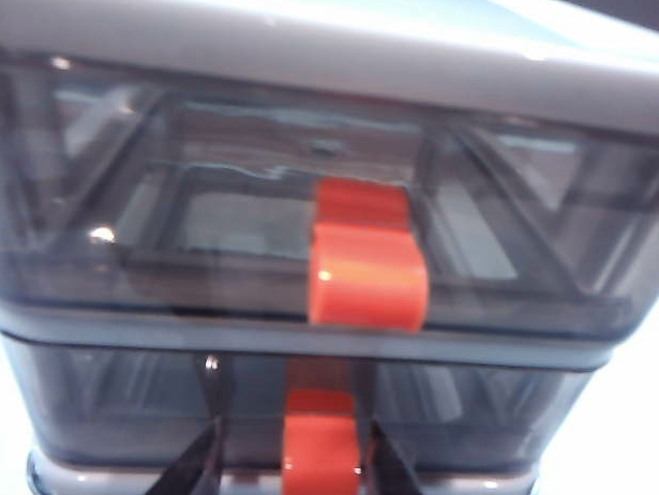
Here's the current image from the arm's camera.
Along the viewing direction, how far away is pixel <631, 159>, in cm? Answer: I'd say 7.9 cm.
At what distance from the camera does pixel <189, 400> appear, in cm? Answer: Estimated at 10.5 cm.
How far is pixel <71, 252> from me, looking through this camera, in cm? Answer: It's 8.0 cm away.
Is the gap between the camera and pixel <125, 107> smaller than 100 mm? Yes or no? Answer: Yes
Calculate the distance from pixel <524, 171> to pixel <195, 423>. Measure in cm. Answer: That's roughly 8.6 cm.
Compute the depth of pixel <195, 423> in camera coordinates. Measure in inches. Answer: 4.3 in.
